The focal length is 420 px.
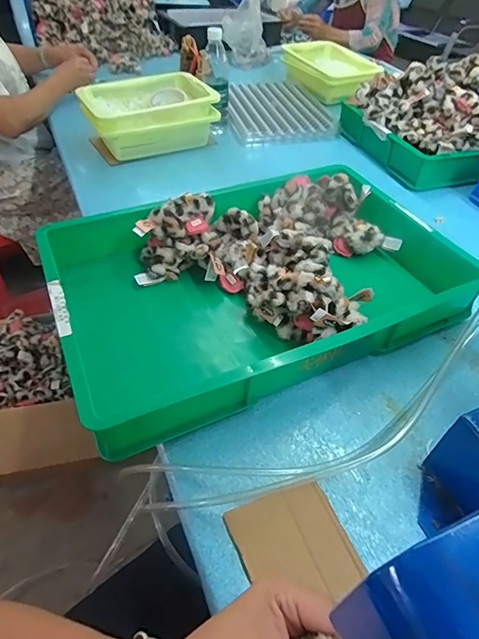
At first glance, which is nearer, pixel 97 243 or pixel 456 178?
pixel 97 243

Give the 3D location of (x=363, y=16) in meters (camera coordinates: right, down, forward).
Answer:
(0.569, -1.389, 1.849)

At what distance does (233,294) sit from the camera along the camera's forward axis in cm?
64.0

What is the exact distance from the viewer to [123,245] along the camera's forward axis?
2.216 ft

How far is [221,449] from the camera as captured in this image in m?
0.473

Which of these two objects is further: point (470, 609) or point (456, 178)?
point (456, 178)

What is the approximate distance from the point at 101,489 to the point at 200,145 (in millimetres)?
959

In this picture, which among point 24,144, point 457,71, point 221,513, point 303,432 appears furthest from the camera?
point 24,144

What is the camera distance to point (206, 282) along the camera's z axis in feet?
2.096

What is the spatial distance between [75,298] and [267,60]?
1.380 metres

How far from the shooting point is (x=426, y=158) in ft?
2.828

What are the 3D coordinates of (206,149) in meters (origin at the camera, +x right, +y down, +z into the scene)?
(-0.080, -0.423, 1.020)

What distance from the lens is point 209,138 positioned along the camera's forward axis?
3.348 feet

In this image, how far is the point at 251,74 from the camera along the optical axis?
5.111 feet

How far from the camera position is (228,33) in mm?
1462

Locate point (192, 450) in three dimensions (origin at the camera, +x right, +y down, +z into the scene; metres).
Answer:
(-0.051, 0.144, 0.472)

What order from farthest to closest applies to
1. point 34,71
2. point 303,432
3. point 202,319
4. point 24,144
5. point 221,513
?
point 34,71
point 24,144
point 202,319
point 303,432
point 221,513

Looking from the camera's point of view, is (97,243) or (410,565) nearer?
(410,565)

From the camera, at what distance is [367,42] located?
1.803 metres

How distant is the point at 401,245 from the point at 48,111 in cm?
97.5

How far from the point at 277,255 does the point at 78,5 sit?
144.7 cm

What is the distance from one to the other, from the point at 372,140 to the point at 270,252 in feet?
1.777

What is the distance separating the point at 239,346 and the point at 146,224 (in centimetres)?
23.1
